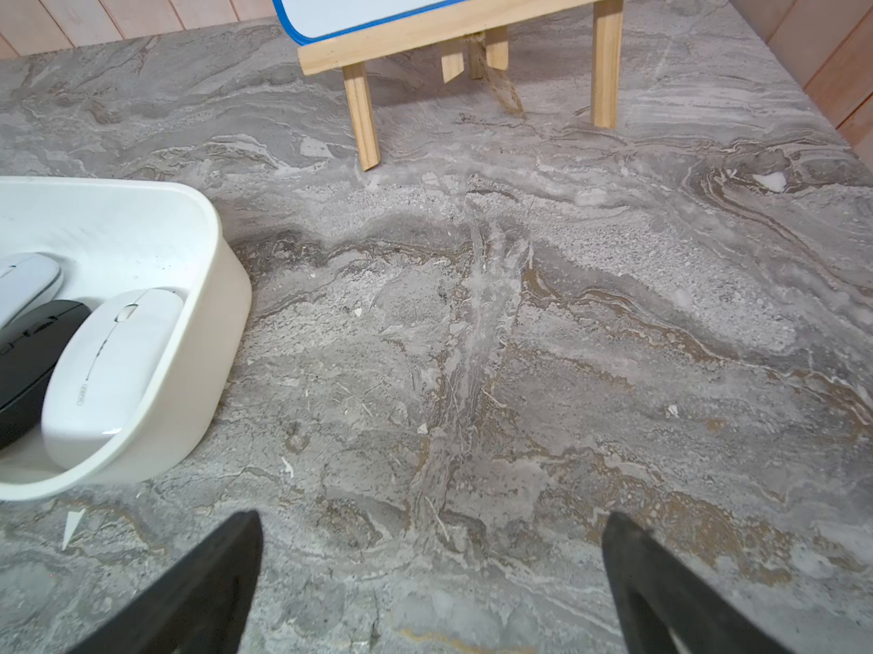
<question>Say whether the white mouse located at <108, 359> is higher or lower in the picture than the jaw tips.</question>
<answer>The white mouse located at <108, 359> is higher in the picture.</answer>
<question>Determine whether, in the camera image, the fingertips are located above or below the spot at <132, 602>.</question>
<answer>In the camera image, the fingertips are above the spot at <132, 602>.</answer>
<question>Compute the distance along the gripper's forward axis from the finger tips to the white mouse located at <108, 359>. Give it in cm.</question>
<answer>I'd say 11.8 centimeters.</answer>
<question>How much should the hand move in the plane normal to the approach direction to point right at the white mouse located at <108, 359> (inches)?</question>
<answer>You'd move 7.5 inches left and 1.0 inches down.</answer>
